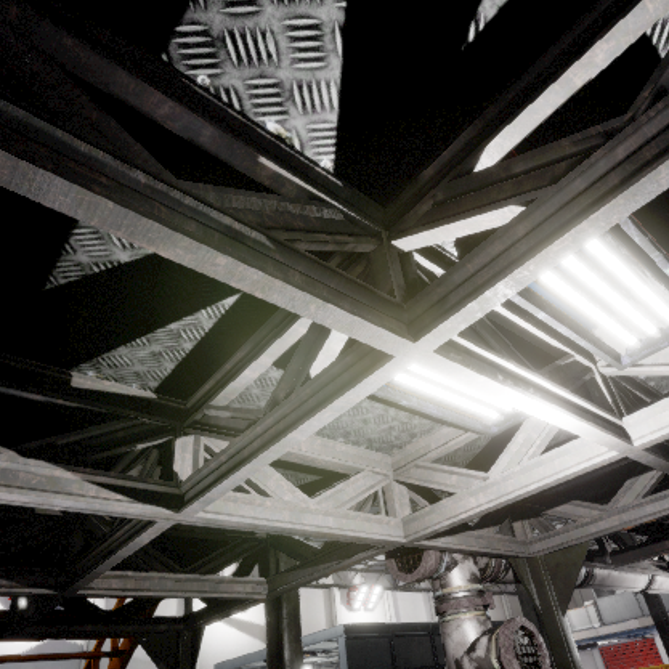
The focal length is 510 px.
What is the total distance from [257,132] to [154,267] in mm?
916

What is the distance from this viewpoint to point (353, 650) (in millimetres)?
14662

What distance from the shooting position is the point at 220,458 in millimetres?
2917

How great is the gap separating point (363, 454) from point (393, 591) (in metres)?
29.0

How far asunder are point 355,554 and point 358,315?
11.4 feet

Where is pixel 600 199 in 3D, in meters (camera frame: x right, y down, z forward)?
(0.79, -0.39, 1.52)

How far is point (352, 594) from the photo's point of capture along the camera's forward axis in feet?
90.2

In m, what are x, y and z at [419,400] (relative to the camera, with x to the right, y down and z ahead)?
(0.56, 0.43, 3.27)

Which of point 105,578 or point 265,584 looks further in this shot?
point 265,584

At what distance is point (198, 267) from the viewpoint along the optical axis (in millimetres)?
1546

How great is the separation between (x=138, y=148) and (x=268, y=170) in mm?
555

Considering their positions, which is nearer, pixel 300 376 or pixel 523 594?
pixel 300 376

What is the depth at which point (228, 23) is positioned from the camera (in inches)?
71.3

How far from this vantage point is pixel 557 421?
263cm

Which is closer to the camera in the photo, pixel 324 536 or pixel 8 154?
pixel 8 154

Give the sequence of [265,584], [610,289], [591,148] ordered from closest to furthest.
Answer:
[591,148] → [610,289] → [265,584]

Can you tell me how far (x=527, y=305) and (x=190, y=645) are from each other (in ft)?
20.5

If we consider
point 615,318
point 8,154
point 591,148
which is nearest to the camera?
point 8,154

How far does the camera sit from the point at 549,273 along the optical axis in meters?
2.41

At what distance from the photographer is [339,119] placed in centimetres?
210

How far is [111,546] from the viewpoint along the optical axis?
3.80m

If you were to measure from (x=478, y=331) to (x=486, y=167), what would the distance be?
80 centimetres

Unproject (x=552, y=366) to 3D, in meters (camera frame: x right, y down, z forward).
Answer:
(1.26, 0.19, 2.89)
